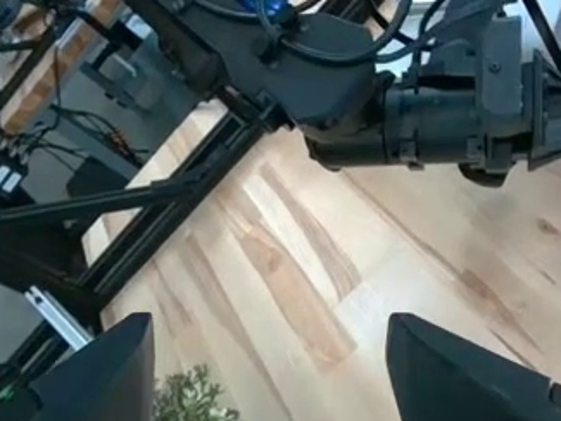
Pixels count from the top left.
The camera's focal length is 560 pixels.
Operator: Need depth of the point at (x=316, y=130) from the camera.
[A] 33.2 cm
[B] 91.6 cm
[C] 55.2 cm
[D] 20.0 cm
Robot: [A] 33.2 cm
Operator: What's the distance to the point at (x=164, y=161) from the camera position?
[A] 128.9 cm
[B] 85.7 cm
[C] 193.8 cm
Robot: [B] 85.7 cm
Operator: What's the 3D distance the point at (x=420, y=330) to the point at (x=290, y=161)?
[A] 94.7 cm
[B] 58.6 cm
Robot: [B] 58.6 cm
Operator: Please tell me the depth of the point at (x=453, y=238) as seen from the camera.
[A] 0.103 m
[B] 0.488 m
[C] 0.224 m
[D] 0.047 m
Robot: [B] 0.488 m
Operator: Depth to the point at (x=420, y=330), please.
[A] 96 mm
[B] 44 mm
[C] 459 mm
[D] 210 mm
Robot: [A] 96 mm
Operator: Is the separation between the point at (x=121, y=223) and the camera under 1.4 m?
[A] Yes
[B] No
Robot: [A] Yes
